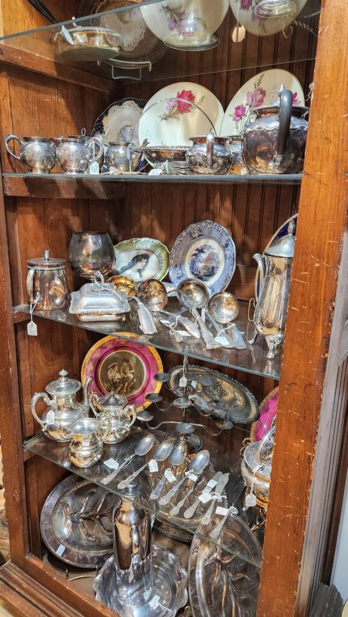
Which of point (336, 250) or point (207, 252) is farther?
point (207, 252)

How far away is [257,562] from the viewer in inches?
35.6

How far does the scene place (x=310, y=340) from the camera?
688 millimetres

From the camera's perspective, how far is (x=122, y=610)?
1.23 m

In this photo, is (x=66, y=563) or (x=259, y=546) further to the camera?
(x=66, y=563)

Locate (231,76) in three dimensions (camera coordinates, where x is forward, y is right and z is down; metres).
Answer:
(1.15, 0.16, -0.64)

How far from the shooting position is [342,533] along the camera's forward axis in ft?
4.12

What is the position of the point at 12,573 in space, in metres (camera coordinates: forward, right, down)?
(1.34, -0.51, 0.85)

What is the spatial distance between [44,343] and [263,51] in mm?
1025

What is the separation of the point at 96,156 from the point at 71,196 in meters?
0.21

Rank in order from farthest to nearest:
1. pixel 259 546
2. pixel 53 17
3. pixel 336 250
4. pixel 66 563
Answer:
pixel 66 563 > pixel 53 17 > pixel 259 546 > pixel 336 250

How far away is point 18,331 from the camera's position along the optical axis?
1235mm

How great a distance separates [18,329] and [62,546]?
723mm

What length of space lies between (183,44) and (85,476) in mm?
1222

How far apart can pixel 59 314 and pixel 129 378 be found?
376 mm

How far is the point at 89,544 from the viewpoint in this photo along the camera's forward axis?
4.54 feet

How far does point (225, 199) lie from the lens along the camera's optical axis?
124 centimetres

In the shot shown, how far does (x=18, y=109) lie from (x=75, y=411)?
892 mm

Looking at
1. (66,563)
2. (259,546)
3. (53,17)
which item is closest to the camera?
(259,546)

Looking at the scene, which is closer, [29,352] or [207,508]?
[207,508]

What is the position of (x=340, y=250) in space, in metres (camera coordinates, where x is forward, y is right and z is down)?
(0.64, 0.25, -0.09)

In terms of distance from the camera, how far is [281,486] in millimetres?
769

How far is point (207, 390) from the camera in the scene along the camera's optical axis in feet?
4.33
